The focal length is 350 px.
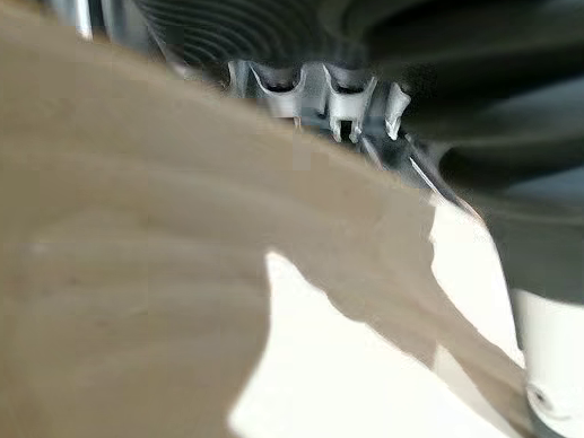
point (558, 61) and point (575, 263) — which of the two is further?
point (575, 263)

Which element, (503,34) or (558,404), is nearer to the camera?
(503,34)

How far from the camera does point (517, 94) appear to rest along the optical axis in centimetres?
7.2

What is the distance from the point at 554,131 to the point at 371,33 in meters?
0.05

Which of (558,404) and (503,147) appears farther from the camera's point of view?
(558,404)

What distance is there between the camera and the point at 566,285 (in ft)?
0.30

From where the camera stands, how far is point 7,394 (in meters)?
0.12

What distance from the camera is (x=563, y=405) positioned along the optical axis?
0.12 m

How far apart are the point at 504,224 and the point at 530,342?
49 millimetres

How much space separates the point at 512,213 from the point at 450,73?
0.04 metres

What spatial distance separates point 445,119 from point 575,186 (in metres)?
0.03

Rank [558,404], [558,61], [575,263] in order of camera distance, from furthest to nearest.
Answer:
[558,404] > [575,263] > [558,61]

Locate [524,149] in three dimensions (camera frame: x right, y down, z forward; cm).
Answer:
(5.2, -1.5, 7.9)

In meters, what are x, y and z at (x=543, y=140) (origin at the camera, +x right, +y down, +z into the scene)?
(0.051, -0.016, 0.072)

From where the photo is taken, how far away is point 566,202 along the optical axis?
76 mm

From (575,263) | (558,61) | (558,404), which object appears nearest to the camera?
(558,61)

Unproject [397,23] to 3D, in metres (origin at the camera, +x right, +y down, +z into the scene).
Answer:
(0.024, -0.044, 0.083)

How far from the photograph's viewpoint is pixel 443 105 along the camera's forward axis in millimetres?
85

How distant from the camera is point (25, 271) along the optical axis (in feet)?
0.46

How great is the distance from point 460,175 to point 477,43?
0.03 meters

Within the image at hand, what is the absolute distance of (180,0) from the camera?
0.21m

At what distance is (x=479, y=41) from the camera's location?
0.07 m
